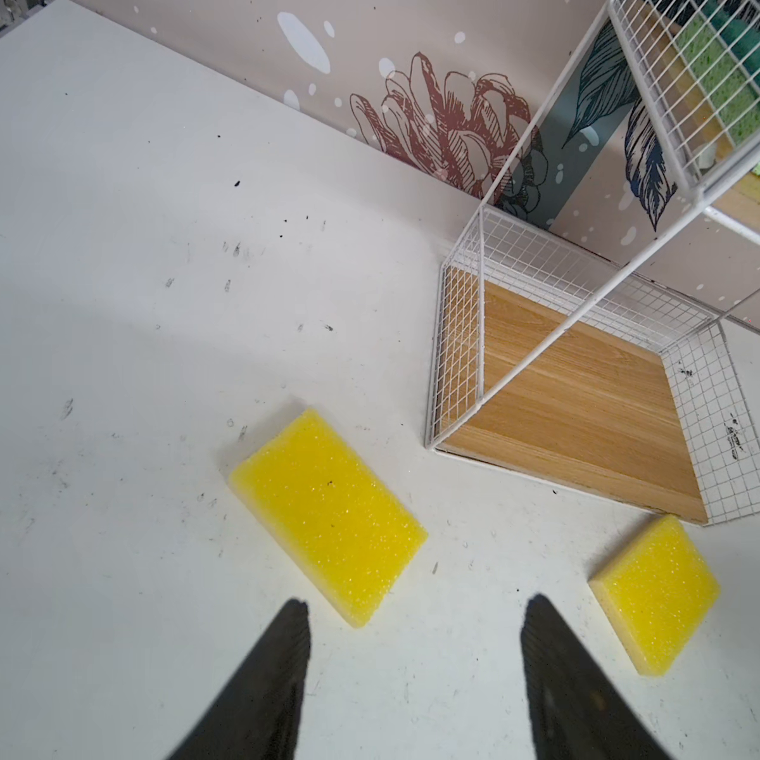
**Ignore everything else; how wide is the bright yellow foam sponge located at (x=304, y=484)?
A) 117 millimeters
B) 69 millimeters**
B

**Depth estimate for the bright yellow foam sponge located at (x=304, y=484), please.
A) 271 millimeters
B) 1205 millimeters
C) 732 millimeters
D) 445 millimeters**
A

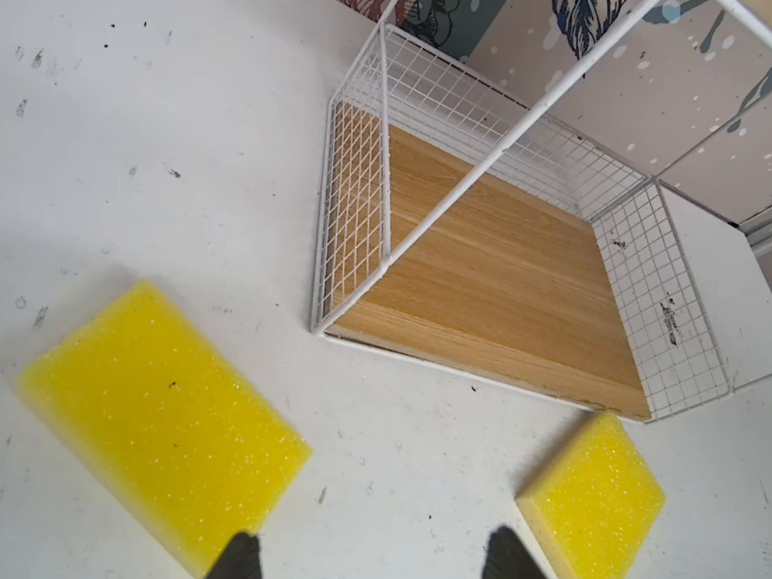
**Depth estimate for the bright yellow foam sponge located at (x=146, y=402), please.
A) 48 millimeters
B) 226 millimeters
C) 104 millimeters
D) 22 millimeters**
B

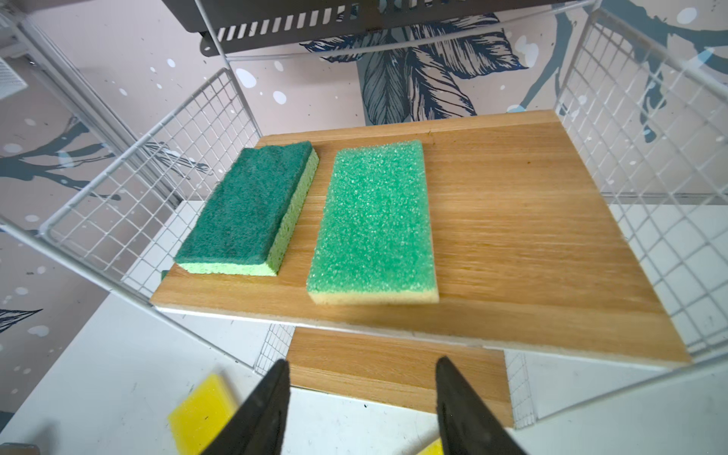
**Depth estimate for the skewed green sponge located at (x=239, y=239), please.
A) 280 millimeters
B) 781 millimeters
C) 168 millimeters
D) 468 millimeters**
C

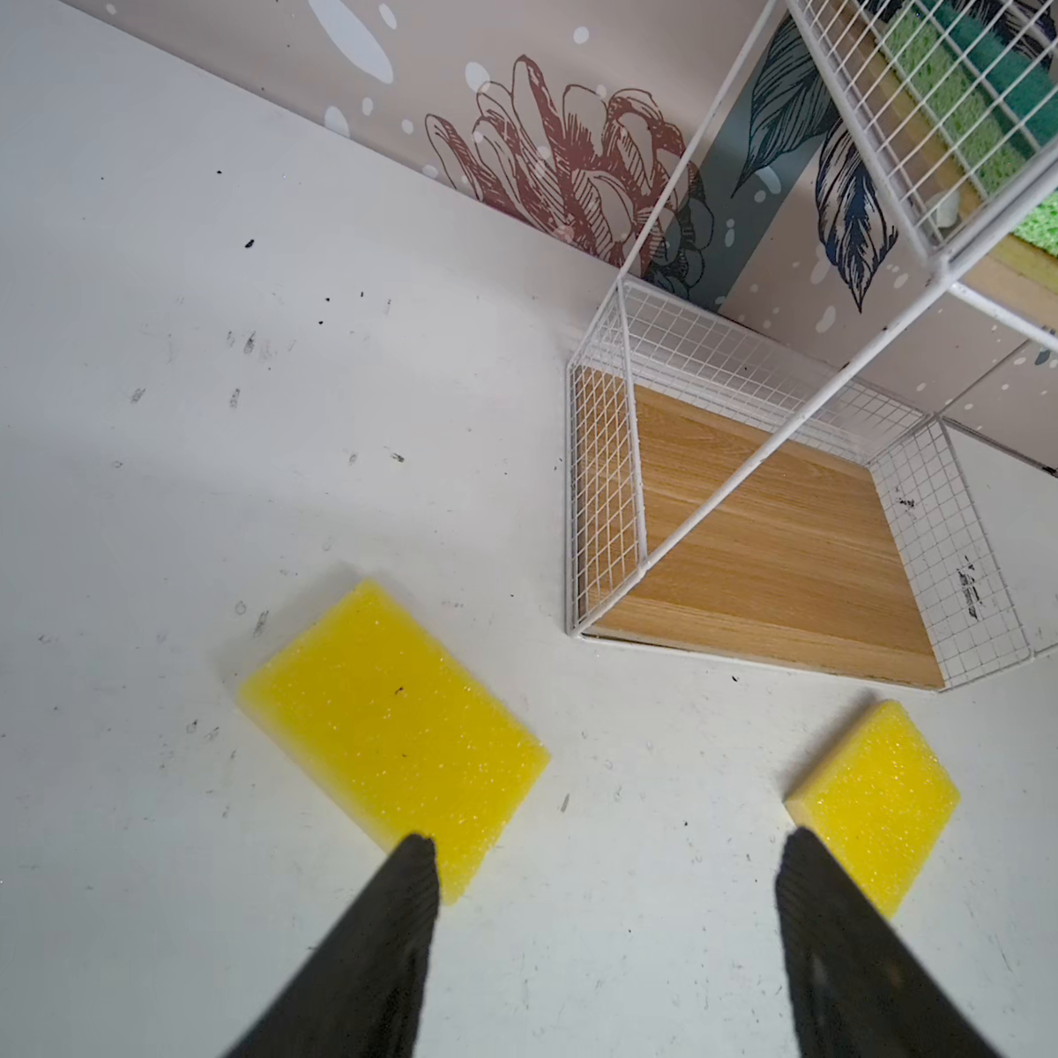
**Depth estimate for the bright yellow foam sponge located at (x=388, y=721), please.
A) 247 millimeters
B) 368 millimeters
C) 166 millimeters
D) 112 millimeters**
A

